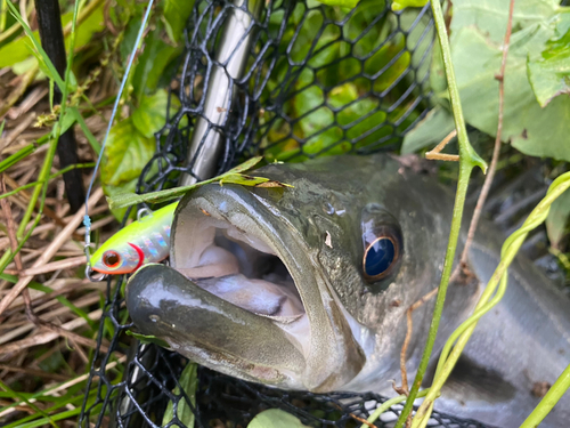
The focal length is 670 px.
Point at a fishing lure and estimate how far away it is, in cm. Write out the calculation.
Location: (136, 244)
Opposite edges: (96, 271), (177, 204)
Span in pixels = √((177 − 96)² + (271 − 204)²) = 105 px
Physical span ≈ 4.2 cm
Distance from the camera = focal length × physical span ÷ span in pixels = 670 × 4.2 ÷ 105 = 26.8 cm
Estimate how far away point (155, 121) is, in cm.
36.2
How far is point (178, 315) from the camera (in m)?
0.221
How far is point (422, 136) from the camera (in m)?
0.363
